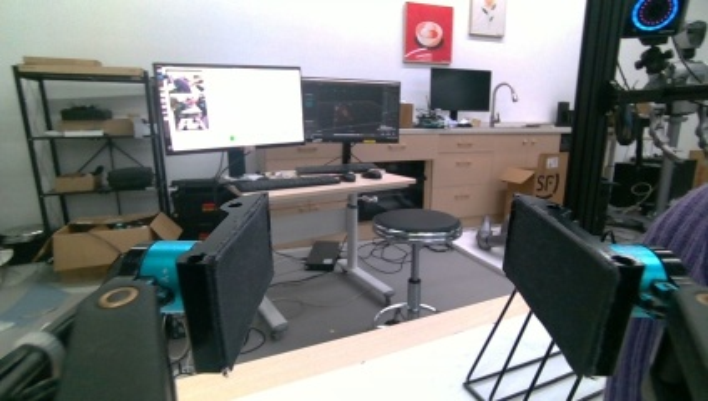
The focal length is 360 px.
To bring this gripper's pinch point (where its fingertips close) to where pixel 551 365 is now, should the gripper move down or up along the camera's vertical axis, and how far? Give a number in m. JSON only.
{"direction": "down", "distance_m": 0.183}

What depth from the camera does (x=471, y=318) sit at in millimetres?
547

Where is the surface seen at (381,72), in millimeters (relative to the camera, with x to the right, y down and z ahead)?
(245, -1155, 3285)

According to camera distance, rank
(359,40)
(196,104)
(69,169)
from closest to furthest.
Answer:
1. (196,104)
2. (69,169)
3. (359,40)

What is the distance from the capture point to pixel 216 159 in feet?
9.453

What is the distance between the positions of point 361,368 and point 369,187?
3.900 feet

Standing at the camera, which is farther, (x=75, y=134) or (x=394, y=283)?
(x=75, y=134)

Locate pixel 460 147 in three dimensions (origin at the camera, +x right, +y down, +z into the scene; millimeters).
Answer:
(852, -423, 2932)

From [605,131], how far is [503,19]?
2863mm

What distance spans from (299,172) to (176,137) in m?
0.606

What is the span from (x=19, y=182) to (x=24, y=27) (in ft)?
3.397

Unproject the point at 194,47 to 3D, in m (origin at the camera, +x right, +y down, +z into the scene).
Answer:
(-1.213, -1.156, 2.733)

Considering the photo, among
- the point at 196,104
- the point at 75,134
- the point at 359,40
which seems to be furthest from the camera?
the point at 359,40

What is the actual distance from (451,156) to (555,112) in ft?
5.670

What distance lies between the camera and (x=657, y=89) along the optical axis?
1018mm

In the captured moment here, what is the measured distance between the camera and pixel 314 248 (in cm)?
254.6

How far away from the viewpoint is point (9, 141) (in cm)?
243.6

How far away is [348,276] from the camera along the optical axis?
220.4 cm

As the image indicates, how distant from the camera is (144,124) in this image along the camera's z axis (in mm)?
2574

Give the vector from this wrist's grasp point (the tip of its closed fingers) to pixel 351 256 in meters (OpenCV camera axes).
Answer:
(-0.027, 0.319, 1.995)

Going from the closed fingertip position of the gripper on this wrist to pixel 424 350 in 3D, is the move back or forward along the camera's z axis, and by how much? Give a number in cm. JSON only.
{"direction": "forward", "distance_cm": 33.0}

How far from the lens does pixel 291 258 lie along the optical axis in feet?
8.178

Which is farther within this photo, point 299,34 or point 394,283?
point 299,34

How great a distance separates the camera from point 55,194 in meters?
2.409

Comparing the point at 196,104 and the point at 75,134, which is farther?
the point at 75,134

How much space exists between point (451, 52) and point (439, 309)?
101.83 inches

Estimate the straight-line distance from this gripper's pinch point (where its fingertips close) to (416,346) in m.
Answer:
0.387
